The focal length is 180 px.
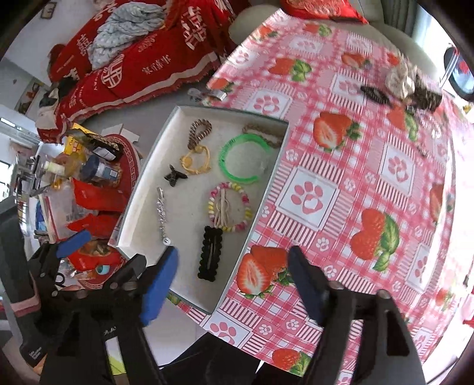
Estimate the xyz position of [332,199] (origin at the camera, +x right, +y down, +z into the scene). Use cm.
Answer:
(14.2, -0.4, 22.9)

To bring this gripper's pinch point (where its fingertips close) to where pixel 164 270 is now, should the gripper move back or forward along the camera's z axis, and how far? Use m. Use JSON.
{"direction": "back", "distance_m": 0.032}

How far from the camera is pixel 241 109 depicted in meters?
0.300

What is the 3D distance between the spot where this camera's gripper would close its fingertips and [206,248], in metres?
0.138

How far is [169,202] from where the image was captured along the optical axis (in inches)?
11.63

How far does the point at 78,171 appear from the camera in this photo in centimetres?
51.8

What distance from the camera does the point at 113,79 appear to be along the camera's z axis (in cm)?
86.5

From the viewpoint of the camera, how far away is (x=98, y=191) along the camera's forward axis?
49.5 centimetres

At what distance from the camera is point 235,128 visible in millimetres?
286

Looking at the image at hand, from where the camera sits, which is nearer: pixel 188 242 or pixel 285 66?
pixel 188 242

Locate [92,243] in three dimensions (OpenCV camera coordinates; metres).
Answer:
(-0.491, 0.144, 0.494)

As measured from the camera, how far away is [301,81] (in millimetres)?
276

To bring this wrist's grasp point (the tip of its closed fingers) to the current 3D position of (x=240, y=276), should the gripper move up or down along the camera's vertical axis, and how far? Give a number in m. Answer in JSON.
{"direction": "down", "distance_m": 0.071}

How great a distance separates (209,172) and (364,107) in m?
0.310

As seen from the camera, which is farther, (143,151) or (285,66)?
(143,151)

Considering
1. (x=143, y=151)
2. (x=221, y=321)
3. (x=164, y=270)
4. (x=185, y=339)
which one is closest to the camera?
(x=164, y=270)

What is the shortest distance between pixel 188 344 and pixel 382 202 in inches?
43.39

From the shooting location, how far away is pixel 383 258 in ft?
0.620

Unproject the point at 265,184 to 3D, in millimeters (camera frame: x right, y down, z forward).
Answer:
(47, -25, 254)

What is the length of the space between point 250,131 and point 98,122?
1.883 meters

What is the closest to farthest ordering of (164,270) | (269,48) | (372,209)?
(164,270), (372,209), (269,48)

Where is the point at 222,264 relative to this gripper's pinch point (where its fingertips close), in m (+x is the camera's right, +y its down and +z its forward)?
(-0.015, 0.053, 0.123)

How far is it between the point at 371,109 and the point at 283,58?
0.705 ft

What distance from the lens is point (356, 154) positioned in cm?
22.8

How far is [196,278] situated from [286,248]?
141 millimetres

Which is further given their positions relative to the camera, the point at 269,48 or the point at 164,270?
the point at 269,48

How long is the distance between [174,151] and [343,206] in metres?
0.295
